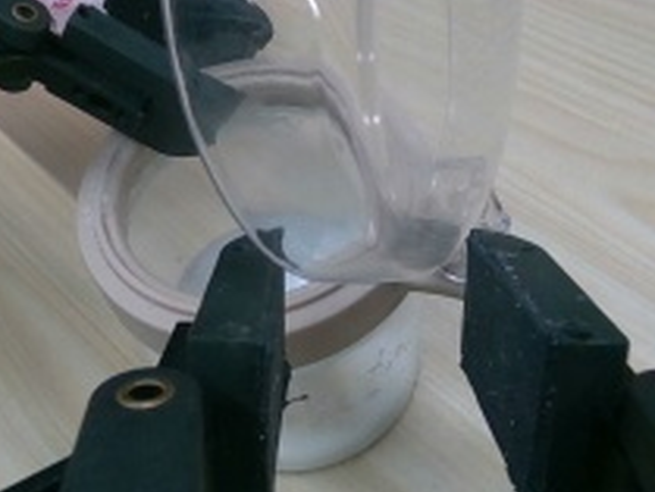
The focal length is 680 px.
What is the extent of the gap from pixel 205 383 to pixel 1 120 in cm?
27.8

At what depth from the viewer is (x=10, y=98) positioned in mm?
313

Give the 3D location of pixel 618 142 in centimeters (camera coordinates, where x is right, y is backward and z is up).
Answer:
(11.5, -26.9, 4.1)

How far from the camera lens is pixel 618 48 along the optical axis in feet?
0.976

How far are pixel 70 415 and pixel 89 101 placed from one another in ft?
0.390

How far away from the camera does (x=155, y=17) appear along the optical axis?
17.7cm

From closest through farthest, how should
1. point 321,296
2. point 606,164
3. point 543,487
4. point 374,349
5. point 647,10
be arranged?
point 543,487, point 321,296, point 374,349, point 606,164, point 647,10

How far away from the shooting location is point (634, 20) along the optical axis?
307mm

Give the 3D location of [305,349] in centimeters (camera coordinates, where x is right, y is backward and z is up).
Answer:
(-0.4, -13.7, -2.1)

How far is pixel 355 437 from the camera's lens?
7.77 inches

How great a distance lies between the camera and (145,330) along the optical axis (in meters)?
0.135

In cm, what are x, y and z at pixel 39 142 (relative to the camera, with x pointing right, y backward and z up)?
(-12.6, -29.6, 4.5)

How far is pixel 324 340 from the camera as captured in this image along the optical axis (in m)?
0.138

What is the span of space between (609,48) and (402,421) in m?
0.193

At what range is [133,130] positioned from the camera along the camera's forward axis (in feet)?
0.507

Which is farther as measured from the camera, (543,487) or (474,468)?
(474,468)

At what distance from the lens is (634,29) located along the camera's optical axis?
303 millimetres

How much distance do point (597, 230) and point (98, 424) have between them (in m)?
0.220

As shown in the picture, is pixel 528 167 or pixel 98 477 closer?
pixel 98 477

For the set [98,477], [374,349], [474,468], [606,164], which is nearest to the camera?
[98,477]

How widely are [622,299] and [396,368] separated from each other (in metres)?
0.098

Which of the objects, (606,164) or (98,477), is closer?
(98,477)
